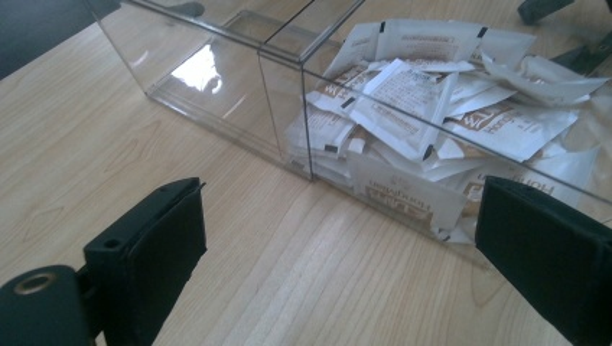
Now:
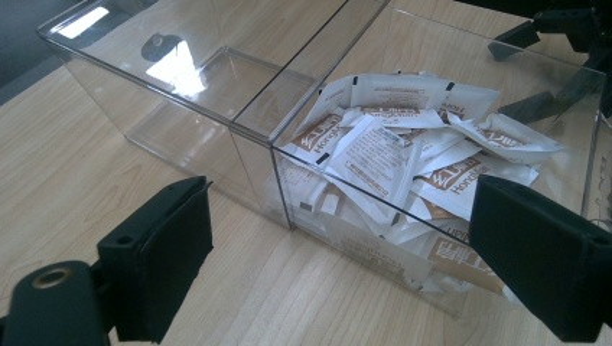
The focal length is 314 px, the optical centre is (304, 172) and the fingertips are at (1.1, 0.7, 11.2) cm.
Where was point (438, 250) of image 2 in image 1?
[469, 193]
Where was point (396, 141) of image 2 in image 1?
[427, 79]
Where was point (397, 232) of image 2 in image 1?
[428, 171]
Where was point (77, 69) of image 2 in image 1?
[110, 24]
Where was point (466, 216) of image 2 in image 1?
[502, 154]
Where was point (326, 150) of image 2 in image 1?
[352, 95]
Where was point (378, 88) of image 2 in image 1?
[406, 36]
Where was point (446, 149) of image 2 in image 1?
[478, 93]
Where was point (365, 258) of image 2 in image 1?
[391, 206]
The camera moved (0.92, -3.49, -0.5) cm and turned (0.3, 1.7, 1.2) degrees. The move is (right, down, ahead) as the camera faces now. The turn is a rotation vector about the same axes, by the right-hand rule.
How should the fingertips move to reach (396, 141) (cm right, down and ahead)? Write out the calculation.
In image 1: (427, 79)
Lens distortion: small
With the camera's turn undone = (427, 79) rotated by (-0.3, -1.7, -1.2) degrees = (414, 79)
Disparity in y = 79 - 141 = -62 px
Pixels from centre = 79 - 172 = -93 px
Depth = (focal length · move down - pixels from centre · move ahead) / disparity = (314 · (-3.49) - (-93) · (-0.5)) / (-62) = (-1095.86 - 46.5) / (-62) = -1142.36 / (-62) = 18.4 cm
Right of the camera = (x - centre x) · depth / focal length = (396 - 304) · 18.4 / 314 = 5.4 cm
Down from the camera = (y - centre y) · depth / focal length = (141 - 172) · 18.4 / 314 = -1.8 cm
Offset = (right, down, depth) - fingertips = (5.4, -1.8, 18.4) - (1.1, 0.7, 11.2) = (4.3, -2.5, 7.2) cm
Would the fingertips close on that exact spot? no
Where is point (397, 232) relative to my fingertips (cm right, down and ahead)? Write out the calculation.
In image 1: (428, 171)
Lens distortion: small
With the camera's turn undone = (428, 171) rotated by (-0.3, -1.7, -1.2) degrees = (417, 170)
Disparity in y = 170 - 232 = -62 px
Pixels from centre = 170 - 172 = -2 px
Depth = (focal length · move down - pixels from centre · move ahead) / disparity = (314 · (-3.49) - (-2) · (-0.5)) / (-62) = (-1095.86 - 1) / (-62) = -1096.86 / (-62) = 17.7 cm
Right of the camera = (x - centre x) · depth / focal length = (397 - 304) · 17.7 / 314 = 5.2 cm
Down from the camera = (y - centre y) · depth / focal length = (232 - 172) · 17.7 / 314 = 3.4 cm
Offset = (right, down, depth) - fingertips = (5.2, 3.4, 17.7) - (1.1, 0.7, 11.2) = (4.1, 2.7, 6.5) cm
Would the fingertips close on that exact spot? no
